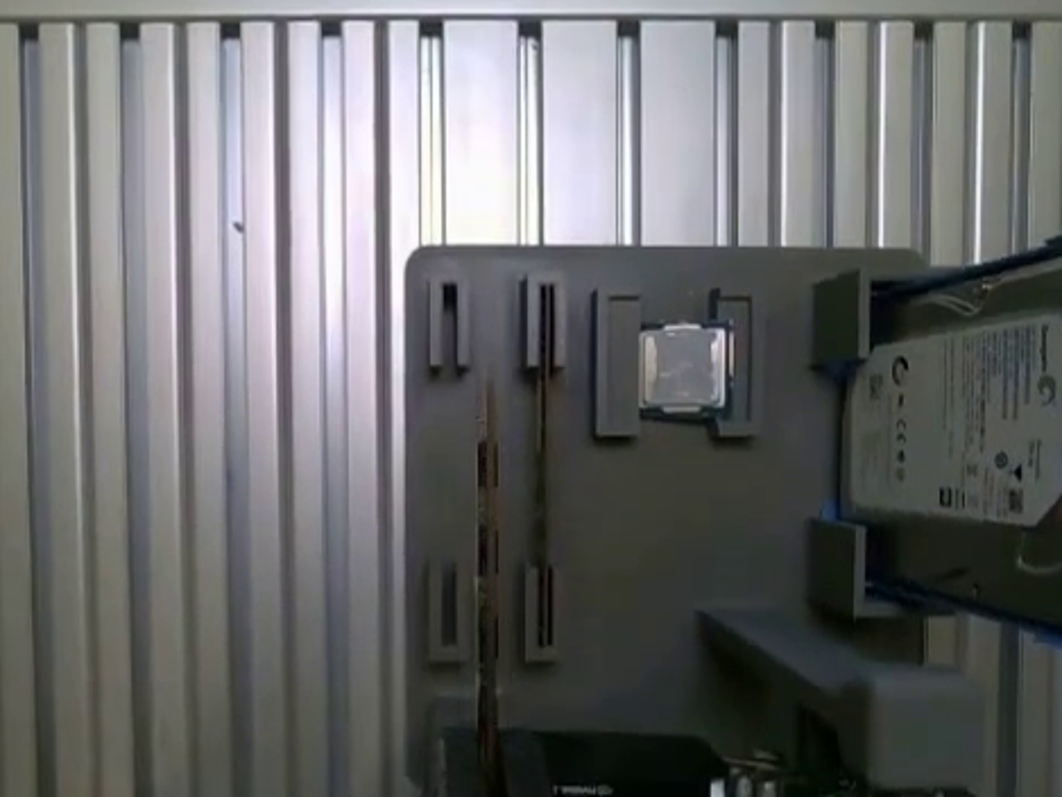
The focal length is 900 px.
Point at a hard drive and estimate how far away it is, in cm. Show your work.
Location: (990, 433)
Edge pixels: (992, 272), (992, 610)
Apparent span = 610 - 272 = 338 px
Physical span ≈ 9.9 cm
Distance = focal length * physical span / apparent span = 900 * 9.9 / 338 = 26.4 cm
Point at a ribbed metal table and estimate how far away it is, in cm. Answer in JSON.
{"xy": [103, 494], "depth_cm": 35.5}
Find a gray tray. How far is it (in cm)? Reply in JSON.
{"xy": [605, 675], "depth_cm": 35.2}
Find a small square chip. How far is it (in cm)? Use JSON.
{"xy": [682, 367], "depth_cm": 33.9}
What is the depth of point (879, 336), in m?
0.317
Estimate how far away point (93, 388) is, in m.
0.354
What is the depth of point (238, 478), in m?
0.356
